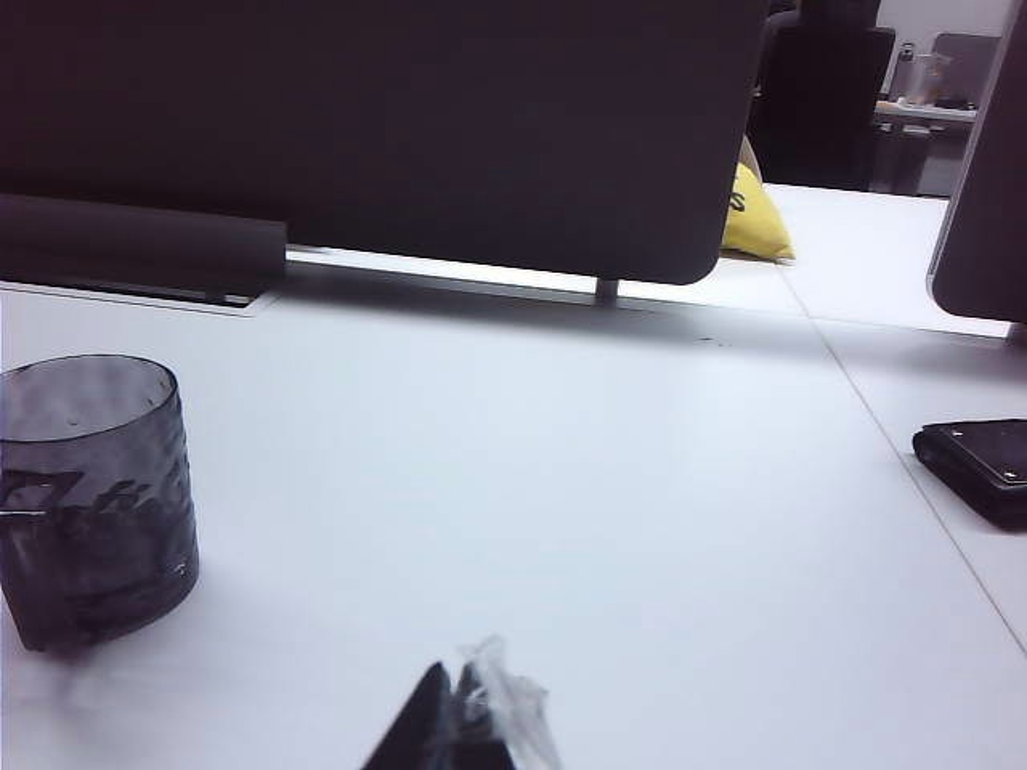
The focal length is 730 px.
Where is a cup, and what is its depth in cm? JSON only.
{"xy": [95, 499], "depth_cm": 27.7}
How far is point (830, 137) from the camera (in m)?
2.842
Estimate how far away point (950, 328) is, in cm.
74.1
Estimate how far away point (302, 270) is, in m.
0.749
